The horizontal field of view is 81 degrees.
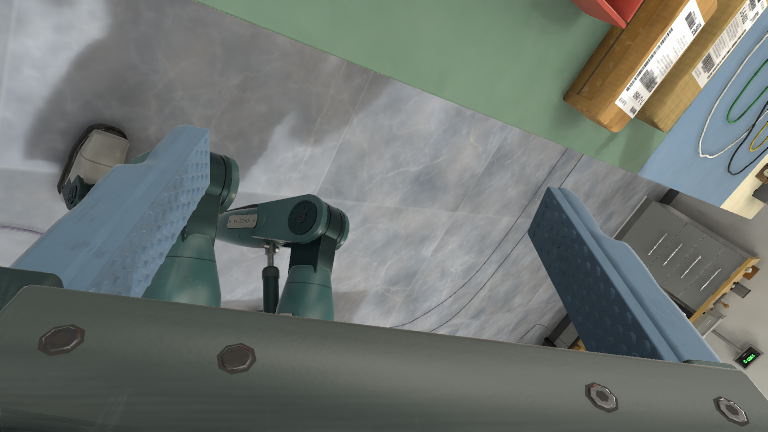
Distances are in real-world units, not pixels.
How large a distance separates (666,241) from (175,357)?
3937 mm

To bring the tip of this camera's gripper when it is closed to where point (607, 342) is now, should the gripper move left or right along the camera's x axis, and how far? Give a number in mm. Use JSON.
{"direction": "right", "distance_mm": 55}

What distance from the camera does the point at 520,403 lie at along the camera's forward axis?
6.1 centimetres

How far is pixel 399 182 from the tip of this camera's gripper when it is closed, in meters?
1.543

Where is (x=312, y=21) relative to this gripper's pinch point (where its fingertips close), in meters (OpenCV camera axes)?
(-0.043, -0.108, 0.125)

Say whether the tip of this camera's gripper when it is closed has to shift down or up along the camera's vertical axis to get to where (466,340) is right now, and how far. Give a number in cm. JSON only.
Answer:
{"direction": "down", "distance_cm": 2.9}

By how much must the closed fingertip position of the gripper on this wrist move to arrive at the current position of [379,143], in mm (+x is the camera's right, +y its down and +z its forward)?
(-14, -230, 1354)

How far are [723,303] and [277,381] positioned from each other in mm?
4304

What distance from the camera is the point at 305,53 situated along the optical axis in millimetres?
1158

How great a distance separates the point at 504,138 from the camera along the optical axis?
191.7 centimetres

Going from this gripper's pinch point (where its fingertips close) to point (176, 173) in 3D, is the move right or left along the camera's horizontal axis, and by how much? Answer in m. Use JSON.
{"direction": "left", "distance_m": 0.052}

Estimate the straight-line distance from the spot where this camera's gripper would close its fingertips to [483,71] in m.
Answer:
0.281

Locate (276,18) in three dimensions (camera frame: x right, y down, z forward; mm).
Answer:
(-62, -115, 263)

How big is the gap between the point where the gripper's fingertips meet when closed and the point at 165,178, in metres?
0.067

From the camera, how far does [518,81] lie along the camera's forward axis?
431 millimetres

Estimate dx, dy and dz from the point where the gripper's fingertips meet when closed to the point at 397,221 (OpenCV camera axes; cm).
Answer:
(5.5, 3.3, 168.0)

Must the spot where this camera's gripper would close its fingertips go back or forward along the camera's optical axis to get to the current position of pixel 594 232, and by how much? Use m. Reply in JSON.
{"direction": "back", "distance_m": 0.021}

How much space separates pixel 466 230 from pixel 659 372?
2.168 meters

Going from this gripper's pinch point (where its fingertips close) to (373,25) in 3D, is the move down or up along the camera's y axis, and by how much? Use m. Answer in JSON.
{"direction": "up", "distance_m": 0.117}

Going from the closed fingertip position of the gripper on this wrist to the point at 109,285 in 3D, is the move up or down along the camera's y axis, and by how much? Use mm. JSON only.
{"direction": "down", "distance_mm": 24}
